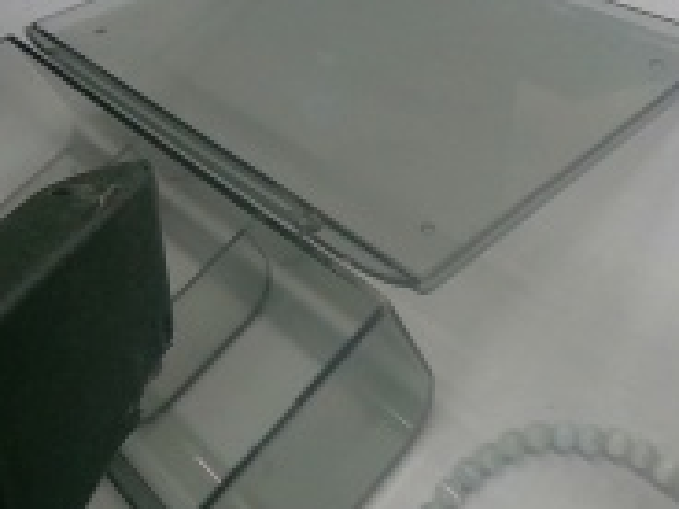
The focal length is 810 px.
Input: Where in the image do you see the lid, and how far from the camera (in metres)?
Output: (381,82), 0.26 m
